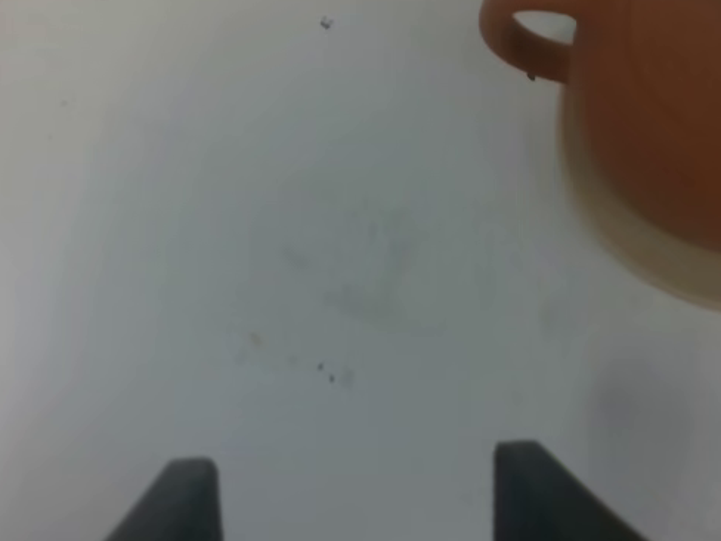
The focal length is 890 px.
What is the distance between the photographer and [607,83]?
0.195 metres

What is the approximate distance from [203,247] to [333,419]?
0.074 m

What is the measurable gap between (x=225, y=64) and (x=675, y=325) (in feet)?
0.555

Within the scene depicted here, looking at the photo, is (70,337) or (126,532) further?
(70,337)

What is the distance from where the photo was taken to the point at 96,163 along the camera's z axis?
318 millimetres

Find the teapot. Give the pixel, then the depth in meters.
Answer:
(701, 98), 0.185 meters

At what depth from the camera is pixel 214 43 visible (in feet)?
1.016

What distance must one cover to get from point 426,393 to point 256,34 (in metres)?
0.137

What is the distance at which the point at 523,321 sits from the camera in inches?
9.87

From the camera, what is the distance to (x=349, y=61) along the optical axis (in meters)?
0.288

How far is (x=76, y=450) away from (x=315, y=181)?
12.1 centimetres

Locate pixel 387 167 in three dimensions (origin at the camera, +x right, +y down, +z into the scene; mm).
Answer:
(8, -32, 274)

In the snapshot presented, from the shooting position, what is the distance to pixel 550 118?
258 mm

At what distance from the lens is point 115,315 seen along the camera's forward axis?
11.85 inches

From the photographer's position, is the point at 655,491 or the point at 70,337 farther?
the point at 70,337

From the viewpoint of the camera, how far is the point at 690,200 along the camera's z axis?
0.636 feet

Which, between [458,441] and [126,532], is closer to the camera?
[126,532]

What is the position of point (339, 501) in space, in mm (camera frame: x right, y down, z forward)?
(-6, 67, 260)
